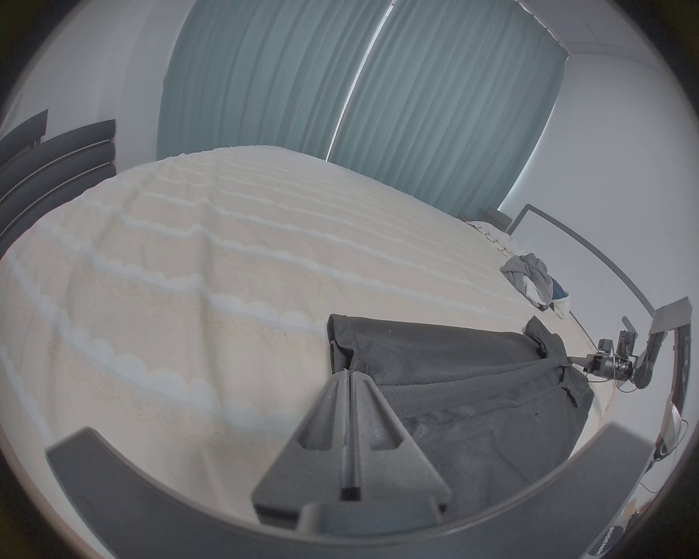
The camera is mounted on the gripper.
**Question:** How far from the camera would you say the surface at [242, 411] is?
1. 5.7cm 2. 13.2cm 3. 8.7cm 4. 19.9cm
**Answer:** 3. 8.7cm

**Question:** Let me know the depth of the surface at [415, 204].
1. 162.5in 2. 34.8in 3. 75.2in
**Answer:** 2. 34.8in

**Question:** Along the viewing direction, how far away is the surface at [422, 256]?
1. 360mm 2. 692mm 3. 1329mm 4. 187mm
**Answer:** 1. 360mm

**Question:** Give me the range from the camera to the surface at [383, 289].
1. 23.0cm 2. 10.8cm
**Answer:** 1. 23.0cm

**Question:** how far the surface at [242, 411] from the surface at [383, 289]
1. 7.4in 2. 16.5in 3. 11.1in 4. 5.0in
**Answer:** 1. 7.4in

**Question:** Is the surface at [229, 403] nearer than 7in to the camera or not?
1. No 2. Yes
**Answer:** 2. Yes

